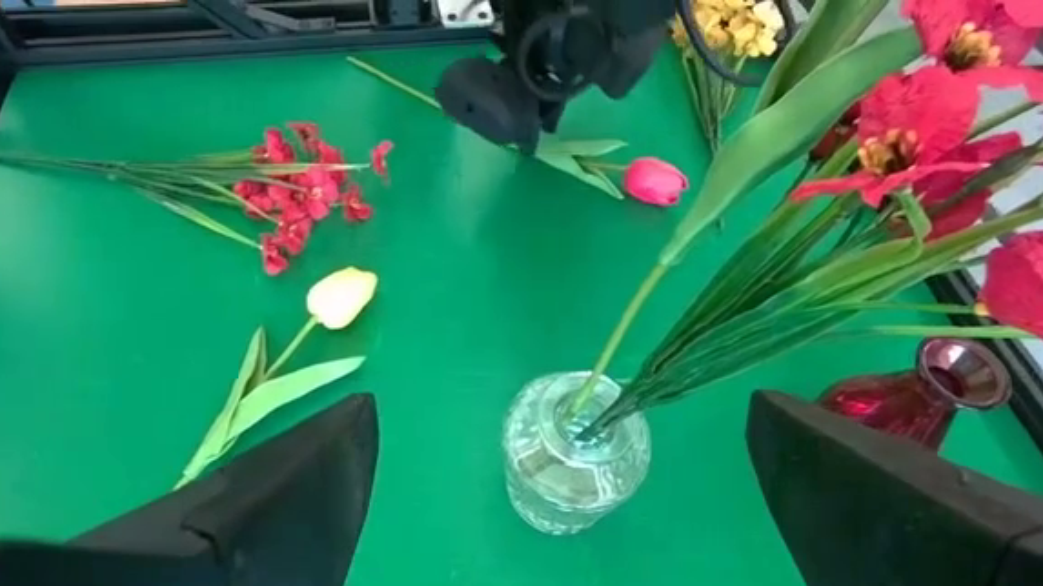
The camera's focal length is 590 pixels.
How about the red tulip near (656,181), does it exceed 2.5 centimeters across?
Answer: yes
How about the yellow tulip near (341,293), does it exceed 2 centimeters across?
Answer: yes
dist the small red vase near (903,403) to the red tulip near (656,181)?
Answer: Somewhere around 23.8 centimeters.
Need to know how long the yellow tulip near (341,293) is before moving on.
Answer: 4.7 centimeters or so.
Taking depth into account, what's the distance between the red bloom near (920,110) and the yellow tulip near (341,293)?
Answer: They're about 34.2 centimeters apart.
